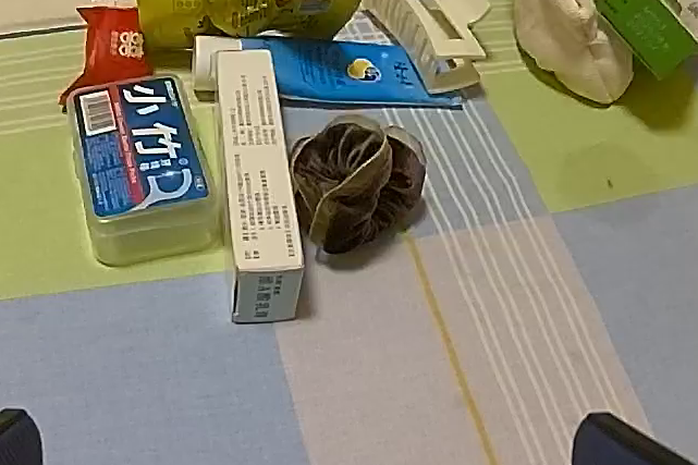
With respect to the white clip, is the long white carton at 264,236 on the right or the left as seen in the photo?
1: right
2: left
2
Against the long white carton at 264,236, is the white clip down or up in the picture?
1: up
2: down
1
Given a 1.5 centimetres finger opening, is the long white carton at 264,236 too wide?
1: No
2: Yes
2
